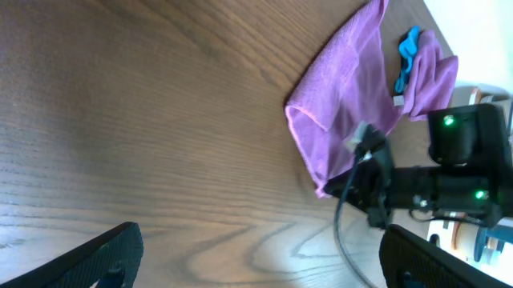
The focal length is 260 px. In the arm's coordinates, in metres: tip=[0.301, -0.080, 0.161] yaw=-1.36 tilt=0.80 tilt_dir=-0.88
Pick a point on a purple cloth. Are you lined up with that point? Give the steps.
Purple cloth: at (341, 97)
Going straight down, the gripper lands at: (120, 165)
Gap right in the picture ~ 0.327 m
Gap up in the picture ~ 0.074 m
Picture right, in the arm's axes = (cos(yaw), sin(yaw)) = (cos(-1.36), sin(-1.36)) = (0.209, -0.978)
Picture up, in the arm's axes = (-sin(yaw), cos(yaw)) = (0.978, 0.209)
Move = gap right * picture right + gap up * picture up = 0.327 * (0.209, -0.978) + 0.074 * (0.978, 0.209) = (0.141, -0.304) m
Goal = tip + move = (0.301, -0.080) + (0.141, -0.304) = (0.442, -0.384) m
Length of the move = sqrt(0.141**2 + (-0.304)**2) = 0.335 m
Lined up (within 0.02 m)? 0.335 >= 0.02, so no
